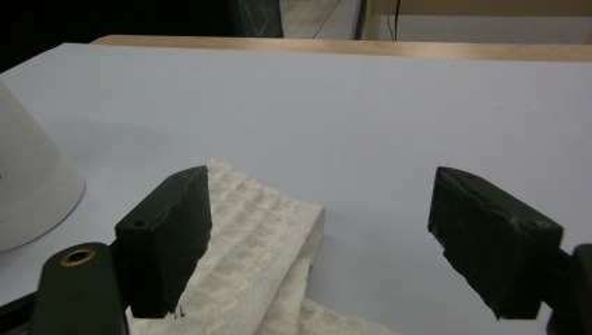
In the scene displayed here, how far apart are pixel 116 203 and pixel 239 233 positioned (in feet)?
0.422

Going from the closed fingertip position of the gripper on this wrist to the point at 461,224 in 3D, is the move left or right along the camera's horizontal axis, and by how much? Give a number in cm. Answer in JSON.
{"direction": "right", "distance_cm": 3.6}

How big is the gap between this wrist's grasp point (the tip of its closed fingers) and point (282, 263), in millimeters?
54

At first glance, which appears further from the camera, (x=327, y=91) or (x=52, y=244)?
(x=327, y=91)

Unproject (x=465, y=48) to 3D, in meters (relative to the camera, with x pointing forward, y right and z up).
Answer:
(0.395, 0.223, 0.156)

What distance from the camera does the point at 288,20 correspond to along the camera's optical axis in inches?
99.79

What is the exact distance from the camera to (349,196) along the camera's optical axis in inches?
8.27

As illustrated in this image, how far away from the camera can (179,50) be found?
440mm

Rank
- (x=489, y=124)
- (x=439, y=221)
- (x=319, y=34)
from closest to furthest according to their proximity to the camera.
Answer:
(x=439, y=221)
(x=489, y=124)
(x=319, y=34)

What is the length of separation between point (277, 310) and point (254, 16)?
5.967 ft

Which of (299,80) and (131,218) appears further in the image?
(299,80)

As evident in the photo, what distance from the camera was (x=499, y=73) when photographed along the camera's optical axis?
1.005 ft

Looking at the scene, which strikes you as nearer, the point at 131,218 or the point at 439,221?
the point at 131,218

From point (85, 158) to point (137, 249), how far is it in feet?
0.867

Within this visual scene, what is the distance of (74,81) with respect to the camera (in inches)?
15.85

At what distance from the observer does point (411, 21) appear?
1.425m

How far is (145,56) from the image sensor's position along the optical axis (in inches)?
17.24

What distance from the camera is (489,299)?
2.85 inches

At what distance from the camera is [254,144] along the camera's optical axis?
263mm

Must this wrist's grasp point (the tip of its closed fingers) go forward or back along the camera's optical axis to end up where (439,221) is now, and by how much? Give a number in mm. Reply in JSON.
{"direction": "back", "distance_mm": 21}

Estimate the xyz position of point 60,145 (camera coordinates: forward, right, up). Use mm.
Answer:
(295, -230, 21)

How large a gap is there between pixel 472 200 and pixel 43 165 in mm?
256

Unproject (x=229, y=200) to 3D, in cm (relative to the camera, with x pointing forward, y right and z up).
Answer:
(17.4, -3.7, -1.9)

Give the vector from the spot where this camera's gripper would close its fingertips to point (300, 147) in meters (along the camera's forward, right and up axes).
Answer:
(0.141, -0.004, 0.023)

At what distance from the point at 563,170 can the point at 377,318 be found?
0.170m

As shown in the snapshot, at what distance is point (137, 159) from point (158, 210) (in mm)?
222

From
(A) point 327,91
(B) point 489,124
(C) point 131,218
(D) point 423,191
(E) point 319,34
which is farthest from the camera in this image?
(E) point 319,34
